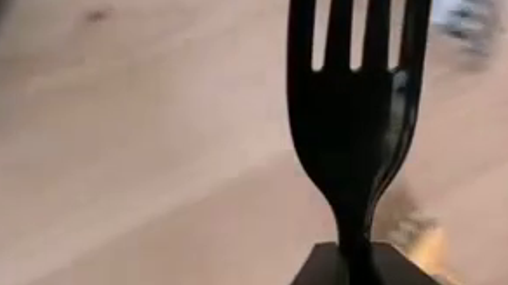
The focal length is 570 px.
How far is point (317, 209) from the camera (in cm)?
21.2
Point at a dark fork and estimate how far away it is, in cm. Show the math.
Pixel: (350, 105)
Endpoints: (287, 81), (419, 94)
Apparent span = sqrt((419 - 287)^2 + (94 - 81)^2) = 133 px
True span ≈ 2.2 cm
Distance from the camera = focal length * true span / apparent span = 570 * 2.2 / 133 = 9.4 cm
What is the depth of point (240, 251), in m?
0.203
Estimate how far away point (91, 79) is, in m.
0.173
